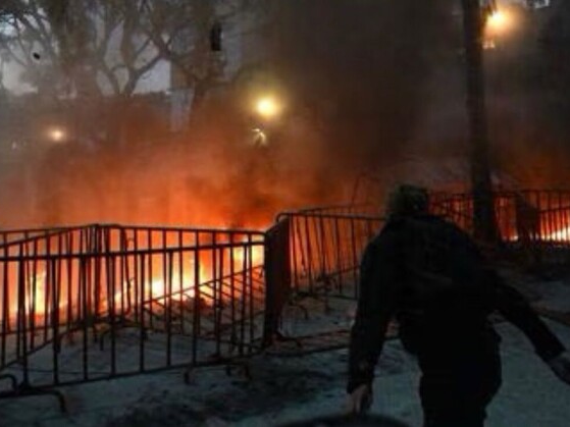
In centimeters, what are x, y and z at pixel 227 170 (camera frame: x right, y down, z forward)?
(-173, -130, 2187)

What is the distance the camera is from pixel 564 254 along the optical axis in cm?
1168

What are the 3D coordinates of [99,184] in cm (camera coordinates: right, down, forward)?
(-657, -101, 2559)

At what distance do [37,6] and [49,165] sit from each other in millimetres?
5836

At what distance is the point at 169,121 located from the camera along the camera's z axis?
3483cm

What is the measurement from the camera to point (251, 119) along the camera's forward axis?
923 inches

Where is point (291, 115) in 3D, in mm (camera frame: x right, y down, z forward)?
(182, -2888, 21249)

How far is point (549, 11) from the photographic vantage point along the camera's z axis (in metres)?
21.2

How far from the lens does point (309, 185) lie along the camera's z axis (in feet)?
65.1

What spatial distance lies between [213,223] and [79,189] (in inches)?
297

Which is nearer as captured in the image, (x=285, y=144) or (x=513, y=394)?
(x=513, y=394)

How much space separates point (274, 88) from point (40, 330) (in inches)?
600

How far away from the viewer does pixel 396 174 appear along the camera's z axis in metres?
19.5

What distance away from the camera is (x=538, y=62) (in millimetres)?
21089

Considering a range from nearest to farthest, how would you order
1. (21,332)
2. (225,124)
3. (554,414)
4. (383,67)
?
1. (554,414)
2. (21,332)
3. (383,67)
4. (225,124)

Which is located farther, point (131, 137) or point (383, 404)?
point (131, 137)

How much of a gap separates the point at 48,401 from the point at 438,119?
1693 cm

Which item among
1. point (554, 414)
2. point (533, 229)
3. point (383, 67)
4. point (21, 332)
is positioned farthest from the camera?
point (383, 67)

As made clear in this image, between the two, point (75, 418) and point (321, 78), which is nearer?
point (75, 418)

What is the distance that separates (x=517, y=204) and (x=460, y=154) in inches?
358

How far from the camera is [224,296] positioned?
9934 millimetres

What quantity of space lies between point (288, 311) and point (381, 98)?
12.9 meters

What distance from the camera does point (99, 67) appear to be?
25.5 m
